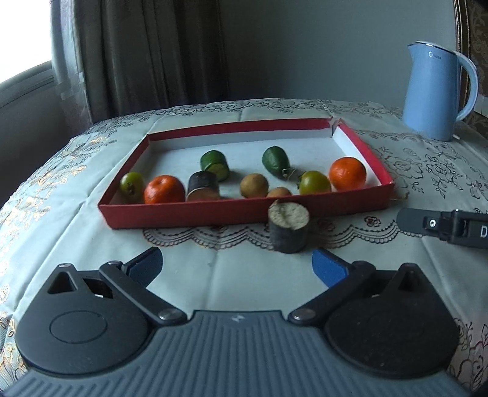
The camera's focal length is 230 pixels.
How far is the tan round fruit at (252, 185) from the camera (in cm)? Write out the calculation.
Real size ≈ 3.0 cm
Edge pixels: (240, 185), (268, 185)
Size in pixels = 268 - 240 = 28 px
Depth = focal length · real size / size in pixels = 230 · 3.0 / 28 = 24.6 cm
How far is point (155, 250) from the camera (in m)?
0.130
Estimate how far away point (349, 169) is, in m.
0.226
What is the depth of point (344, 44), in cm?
85.0
